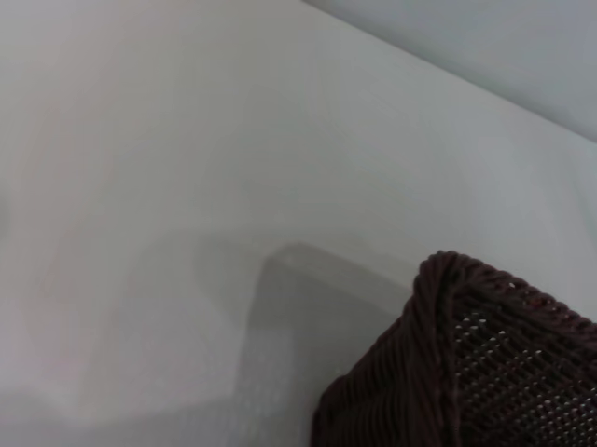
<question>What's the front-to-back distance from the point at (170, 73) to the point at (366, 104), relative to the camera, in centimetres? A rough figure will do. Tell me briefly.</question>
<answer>I'd say 9 cm.</answer>
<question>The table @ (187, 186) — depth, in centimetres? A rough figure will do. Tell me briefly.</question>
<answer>It's roughly 32 cm from the lens.</answer>
